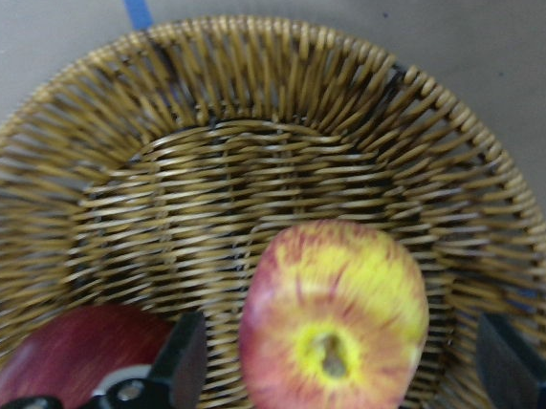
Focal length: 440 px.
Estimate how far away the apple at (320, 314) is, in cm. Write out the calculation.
Physical size ~ 5.5 cm
Endpoints: (243, 314), (427, 314)
Size in pixels = 427 - 243 = 184 px
Distance = focal length * physical size / size in pixels = 440 * 5.5 / 184 = 13.2 cm
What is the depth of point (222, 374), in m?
0.19
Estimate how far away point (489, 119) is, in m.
0.18
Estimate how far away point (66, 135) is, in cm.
16.7
